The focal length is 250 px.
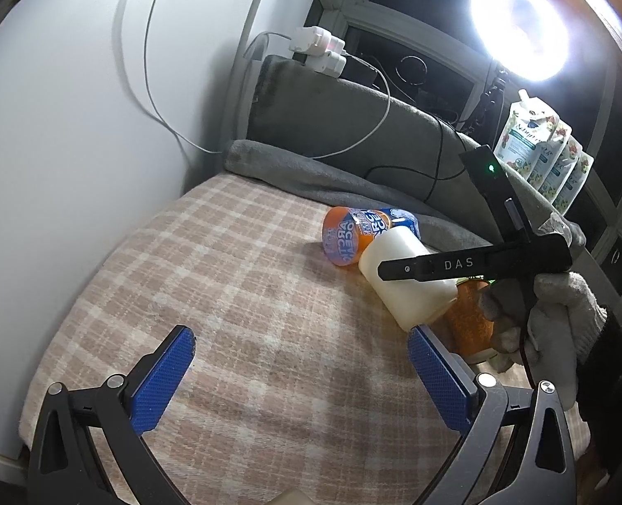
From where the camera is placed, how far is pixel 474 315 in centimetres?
22.4

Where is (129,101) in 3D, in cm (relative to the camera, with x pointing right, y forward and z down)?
(-18.7, 17.8, -15.9)

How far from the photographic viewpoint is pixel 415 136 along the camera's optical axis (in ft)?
1.151

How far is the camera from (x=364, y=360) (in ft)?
0.663

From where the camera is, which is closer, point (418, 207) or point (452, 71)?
point (418, 207)

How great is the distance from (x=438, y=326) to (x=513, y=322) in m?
0.119

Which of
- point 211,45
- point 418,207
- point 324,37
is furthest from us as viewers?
point 418,207

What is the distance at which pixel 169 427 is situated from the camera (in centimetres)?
11.2

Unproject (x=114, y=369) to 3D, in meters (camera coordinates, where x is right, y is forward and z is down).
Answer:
(-0.137, 0.123, 0.082)

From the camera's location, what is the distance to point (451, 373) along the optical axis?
71 millimetres

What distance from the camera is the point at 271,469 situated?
0.113 m

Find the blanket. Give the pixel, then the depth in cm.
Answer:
[245, 309], 20.4 cm

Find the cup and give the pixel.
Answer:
[410,284]

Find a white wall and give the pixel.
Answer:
(81,145)

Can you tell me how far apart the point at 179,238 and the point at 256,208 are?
118 mm

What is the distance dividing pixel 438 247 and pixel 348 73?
328 mm

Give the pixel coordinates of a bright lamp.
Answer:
[521,26]

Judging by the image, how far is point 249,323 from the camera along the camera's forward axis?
0.195 meters

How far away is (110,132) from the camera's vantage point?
17.3cm

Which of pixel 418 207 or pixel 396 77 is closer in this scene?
pixel 418 207

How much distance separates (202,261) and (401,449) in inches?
9.59
